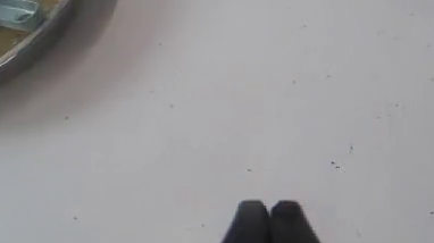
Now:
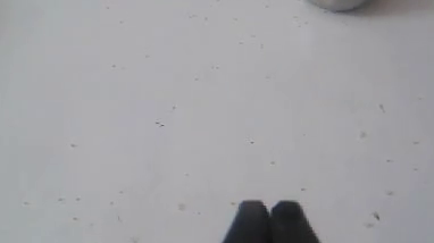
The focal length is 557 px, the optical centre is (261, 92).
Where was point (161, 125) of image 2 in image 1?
[337, 167]
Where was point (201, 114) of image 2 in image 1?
[380, 163]
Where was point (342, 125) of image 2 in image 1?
out of view
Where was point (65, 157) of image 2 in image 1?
[240, 182]
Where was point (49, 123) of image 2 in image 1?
[226, 138]
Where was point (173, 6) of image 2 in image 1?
[361, 16]
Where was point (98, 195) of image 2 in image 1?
hidden
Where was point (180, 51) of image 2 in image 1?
[363, 78]
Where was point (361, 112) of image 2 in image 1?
out of view
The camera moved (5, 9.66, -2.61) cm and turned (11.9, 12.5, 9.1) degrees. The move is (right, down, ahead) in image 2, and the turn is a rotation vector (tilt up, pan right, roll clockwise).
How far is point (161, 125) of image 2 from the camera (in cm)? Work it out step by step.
In image 1: (337, 167)
Lens distortion: small
Corrected for the turn = (337, 167) rotated by (-11.9, -12.5, -9.1) degrees = (237, 285)
Parallax in y = 285 - 125 = 160 px
Pixels from centre = 285 - 92 = 193 px
Depth = (focal length × move down - pixels from centre × move ahead) / parallax = (557 × 9.66 - 193 × (-2.61)) / 160 = (5380.62 - (-503.73)) / 160 = 5884.35 / 160 = 36.8 cm
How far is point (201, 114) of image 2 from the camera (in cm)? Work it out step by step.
In image 1: (380, 163)
Lens distortion: small
Corrected for the turn = (380, 163) rotated by (-11.9, -12.5, -9.1) degrees = (279, 271)
Parallax in y = 271 - 114 = 157 px
Pixels from centre = 271 - 92 = 179 px
Depth = (focal length × move down - pixels from centre × move ahead) / parallax = (557 × 9.66 - 179 × (-2.61)) / 157 = (5380.62 - (-467.19)) / 157 = 5847.81 / 157 = 37.2 cm
